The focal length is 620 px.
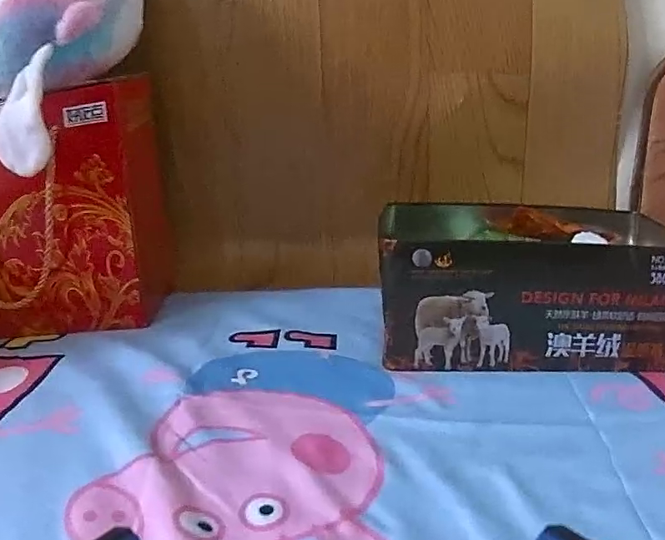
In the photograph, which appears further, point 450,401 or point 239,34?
point 239,34

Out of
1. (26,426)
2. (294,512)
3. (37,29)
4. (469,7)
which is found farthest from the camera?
(469,7)

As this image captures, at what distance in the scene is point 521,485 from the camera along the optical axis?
266 mm

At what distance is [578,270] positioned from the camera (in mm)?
348

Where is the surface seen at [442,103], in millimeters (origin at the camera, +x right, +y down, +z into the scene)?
(92, -144, 516)

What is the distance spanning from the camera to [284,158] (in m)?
0.542

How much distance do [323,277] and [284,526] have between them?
0.337 metres

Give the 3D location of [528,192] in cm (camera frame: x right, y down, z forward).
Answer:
(17.7, -7.5, 54.8)

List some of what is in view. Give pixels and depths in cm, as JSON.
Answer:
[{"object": "wooden board", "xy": [331, 49], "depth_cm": 50.5}, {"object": "dark open box", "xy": [531, 300], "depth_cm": 35.7}, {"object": "red gift bag", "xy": [39, 208], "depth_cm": 43.7}, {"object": "cartoon-pig sheet", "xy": [331, 416], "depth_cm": 33.1}, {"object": "pastel plush", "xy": [39, 16], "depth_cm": 37.1}]

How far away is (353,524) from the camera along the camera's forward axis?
24.9cm

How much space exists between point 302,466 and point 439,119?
340mm

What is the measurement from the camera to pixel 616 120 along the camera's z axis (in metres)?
0.513

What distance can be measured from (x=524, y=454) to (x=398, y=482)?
0.067 meters

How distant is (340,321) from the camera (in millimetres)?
458

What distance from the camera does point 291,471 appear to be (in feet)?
0.938

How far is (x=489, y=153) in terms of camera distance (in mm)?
535

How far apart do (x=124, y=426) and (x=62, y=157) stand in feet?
0.709

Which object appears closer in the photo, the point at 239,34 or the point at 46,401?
the point at 46,401
